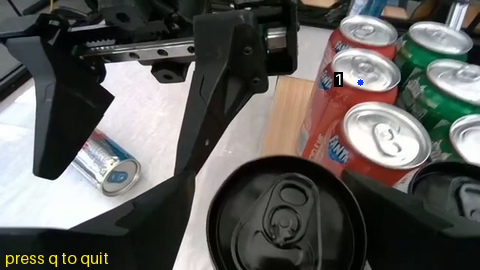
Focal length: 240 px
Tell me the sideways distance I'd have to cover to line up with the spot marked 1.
0.082m to the right, more or less.
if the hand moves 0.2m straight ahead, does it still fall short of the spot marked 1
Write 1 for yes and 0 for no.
0
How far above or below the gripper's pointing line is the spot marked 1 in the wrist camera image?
0.031m up relative to the gripper axis.
